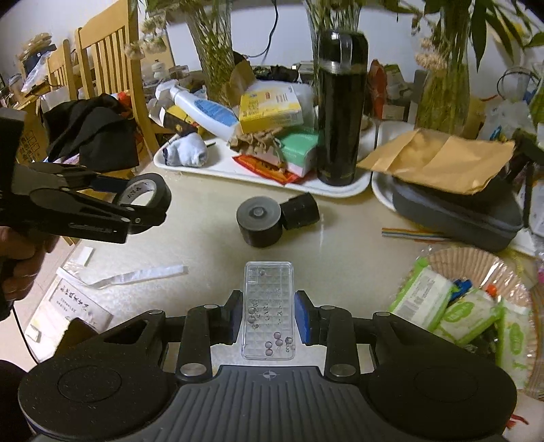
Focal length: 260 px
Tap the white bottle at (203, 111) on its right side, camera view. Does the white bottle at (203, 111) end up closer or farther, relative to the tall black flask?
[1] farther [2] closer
1
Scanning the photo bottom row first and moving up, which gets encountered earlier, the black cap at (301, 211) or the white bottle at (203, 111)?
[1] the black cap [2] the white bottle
1
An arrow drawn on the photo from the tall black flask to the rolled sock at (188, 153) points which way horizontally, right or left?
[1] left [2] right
1
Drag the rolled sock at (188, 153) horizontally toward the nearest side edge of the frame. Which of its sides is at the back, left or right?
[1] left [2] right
2
